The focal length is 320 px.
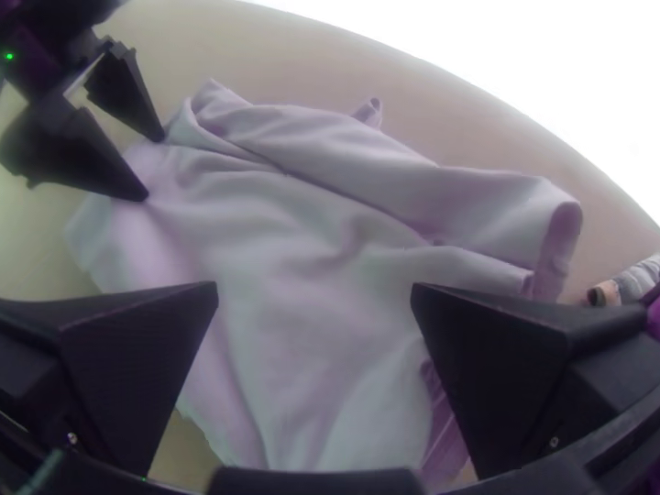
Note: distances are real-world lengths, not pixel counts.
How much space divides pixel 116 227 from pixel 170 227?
3.9 cm

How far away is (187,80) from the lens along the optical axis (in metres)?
0.264

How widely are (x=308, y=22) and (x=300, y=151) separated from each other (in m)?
0.250

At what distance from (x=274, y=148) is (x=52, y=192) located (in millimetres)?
262

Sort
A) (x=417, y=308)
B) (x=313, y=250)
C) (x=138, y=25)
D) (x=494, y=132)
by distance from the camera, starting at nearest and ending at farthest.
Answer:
(x=417, y=308) < (x=313, y=250) < (x=494, y=132) < (x=138, y=25)

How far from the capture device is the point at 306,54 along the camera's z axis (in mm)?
272

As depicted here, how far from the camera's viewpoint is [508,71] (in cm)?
30.3

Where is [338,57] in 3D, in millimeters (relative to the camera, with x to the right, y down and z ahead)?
(10, -187, 271)

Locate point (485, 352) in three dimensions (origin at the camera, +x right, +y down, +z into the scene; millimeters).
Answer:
(37, 26, 67)

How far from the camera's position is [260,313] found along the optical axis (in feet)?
0.415

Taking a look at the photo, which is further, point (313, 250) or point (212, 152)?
point (212, 152)

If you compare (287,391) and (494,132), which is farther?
(494,132)

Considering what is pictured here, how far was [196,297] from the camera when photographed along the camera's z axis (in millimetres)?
88

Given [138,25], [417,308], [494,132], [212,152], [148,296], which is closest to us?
[148,296]

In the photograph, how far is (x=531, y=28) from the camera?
0.294 metres

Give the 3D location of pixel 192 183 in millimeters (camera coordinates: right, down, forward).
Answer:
(-81, -36, 171)

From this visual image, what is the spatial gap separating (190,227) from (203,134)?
67 mm

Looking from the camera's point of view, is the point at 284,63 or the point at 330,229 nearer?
the point at 330,229

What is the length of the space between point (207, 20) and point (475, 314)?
423 millimetres

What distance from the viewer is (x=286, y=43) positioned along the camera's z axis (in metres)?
0.278

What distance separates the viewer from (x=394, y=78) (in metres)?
0.262

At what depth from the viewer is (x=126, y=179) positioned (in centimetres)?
15.6

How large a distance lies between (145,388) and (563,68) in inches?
21.19
